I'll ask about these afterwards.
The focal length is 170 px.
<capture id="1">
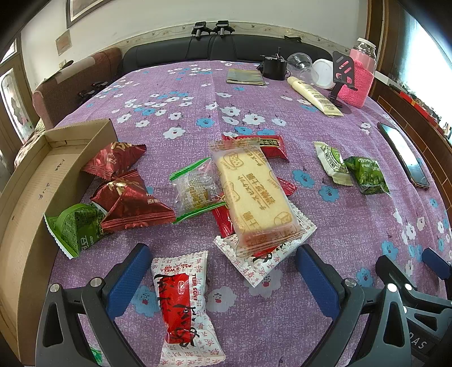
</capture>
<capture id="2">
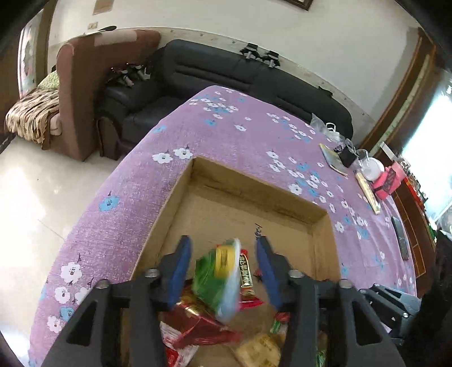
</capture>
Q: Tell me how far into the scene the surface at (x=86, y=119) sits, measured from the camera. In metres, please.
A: approx. 0.788 m
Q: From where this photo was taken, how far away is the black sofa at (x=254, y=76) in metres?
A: approx. 1.085 m
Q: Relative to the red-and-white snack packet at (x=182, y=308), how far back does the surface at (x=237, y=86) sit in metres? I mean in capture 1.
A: approx. 0.212 m
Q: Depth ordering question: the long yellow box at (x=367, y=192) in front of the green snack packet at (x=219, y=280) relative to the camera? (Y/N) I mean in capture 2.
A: N
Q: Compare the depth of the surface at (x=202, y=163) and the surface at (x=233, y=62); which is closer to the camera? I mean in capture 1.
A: the surface at (x=202, y=163)
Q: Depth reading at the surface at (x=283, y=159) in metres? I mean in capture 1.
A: approx. 0.168 m
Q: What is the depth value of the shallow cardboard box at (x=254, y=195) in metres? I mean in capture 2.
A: approx. 0.220 m
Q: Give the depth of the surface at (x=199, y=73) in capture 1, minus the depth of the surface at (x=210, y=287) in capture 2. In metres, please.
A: 0.267 m
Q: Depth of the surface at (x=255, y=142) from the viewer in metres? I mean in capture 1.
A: approx. 0.143 m
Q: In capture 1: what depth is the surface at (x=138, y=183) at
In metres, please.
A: approx. 0.129 m
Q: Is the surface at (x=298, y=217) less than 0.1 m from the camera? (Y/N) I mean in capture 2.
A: N
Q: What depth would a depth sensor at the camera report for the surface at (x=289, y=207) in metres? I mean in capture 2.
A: approx. 0.222 m
